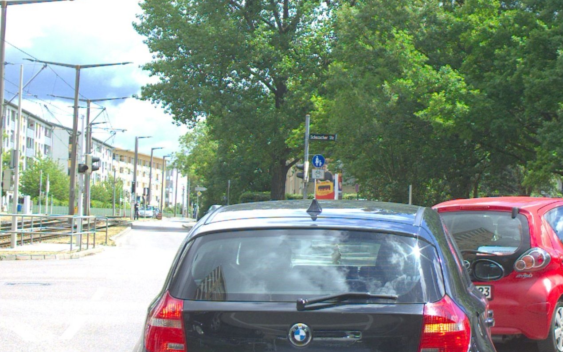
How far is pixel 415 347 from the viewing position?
627 centimetres

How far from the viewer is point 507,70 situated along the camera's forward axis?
46.1 m

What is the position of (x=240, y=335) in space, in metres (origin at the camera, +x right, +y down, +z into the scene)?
(-0.17, 0.66, 6.29)

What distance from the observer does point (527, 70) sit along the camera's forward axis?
43.8m

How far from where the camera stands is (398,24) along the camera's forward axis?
52286 mm

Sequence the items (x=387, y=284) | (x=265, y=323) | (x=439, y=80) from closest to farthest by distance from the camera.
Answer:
1. (x=265, y=323)
2. (x=387, y=284)
3. (x=439, y=80)

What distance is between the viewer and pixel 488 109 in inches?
1713

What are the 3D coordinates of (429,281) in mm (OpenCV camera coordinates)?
(759, 535, 7789)

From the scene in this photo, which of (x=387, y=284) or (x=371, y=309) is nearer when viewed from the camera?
(x=371, y=309)

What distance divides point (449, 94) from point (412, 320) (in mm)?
38453

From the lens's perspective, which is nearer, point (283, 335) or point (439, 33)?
point (283, 335)

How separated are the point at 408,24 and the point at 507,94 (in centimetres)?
777

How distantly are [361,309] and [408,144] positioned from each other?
47244mm

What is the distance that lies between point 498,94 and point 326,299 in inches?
1486

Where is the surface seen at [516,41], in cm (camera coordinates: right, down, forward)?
(701, -400, 4538)

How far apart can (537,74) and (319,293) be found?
119 feet

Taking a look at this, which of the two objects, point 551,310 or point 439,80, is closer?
point 551,310

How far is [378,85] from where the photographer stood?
167 feet

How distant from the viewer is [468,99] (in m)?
43.9

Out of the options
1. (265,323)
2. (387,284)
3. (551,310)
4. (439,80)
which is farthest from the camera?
(439,80)

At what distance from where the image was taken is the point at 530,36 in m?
45.7

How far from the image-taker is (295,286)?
7.85 m

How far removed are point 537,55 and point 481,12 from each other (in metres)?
3.82
